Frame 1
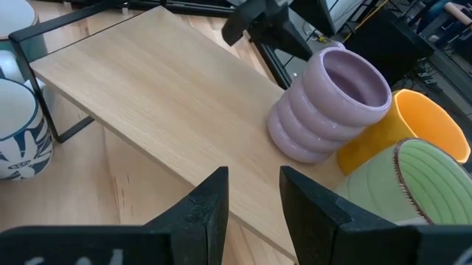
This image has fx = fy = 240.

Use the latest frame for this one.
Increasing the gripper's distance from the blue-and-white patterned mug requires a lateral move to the right.
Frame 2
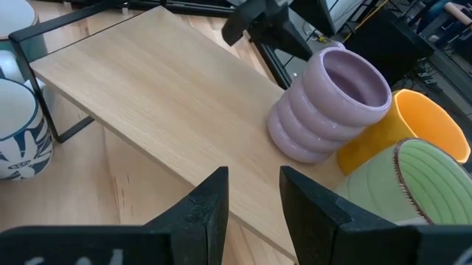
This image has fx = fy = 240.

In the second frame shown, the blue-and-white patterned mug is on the left.
